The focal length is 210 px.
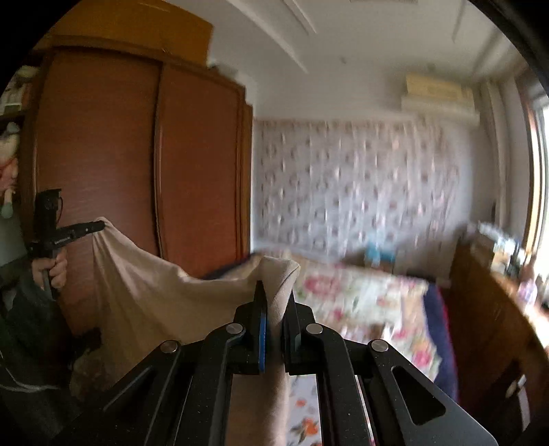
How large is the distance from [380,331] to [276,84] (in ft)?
7.890

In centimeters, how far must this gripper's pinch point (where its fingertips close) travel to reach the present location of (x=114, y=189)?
100.5

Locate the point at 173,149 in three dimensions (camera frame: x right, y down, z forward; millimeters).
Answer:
(-564, -472, 1033)

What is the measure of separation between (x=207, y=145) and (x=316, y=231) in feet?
4.576

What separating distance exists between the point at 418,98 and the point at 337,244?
1.744 metres

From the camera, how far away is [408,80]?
1203 millimetres

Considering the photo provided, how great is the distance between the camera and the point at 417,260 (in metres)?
1.766

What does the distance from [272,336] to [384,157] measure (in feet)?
6.776

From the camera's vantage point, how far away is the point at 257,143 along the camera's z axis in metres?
2.229

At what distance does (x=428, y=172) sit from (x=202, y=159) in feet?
6.257

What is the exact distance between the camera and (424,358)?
0.521 metres

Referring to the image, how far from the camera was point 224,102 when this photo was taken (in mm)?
1306

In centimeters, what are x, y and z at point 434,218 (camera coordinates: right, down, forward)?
(152.9, -14.4, 161.8)

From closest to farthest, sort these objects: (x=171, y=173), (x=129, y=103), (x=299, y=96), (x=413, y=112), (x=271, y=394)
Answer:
(x=271, y=394), (x=129, y=103), (x=171, y=173), (x=413, y=112), (x=299, y=96)

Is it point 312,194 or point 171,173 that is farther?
point 312,194

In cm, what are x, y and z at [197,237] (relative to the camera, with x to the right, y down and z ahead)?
(-51.0, 2.5, 135.7)

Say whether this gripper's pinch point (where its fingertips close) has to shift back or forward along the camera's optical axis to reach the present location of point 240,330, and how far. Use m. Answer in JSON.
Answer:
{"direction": "back", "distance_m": 0.056}

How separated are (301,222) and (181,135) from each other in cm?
151.7

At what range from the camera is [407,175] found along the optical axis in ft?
5.408

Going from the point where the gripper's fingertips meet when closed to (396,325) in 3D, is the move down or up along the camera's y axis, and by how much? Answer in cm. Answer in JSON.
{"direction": "down", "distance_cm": 34.4}

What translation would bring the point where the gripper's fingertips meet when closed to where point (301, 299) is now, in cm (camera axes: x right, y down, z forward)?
(12.6, 26.4, 81.5)

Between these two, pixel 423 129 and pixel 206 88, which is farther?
pixel 423 129

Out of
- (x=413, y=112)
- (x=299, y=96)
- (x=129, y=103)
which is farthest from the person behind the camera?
(x=299, y=96)

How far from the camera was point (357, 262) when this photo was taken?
1812 millimetres

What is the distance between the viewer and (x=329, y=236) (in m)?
2.155

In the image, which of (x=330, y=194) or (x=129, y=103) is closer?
(x=129, y=103)

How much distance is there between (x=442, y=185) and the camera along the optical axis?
1.503 meters
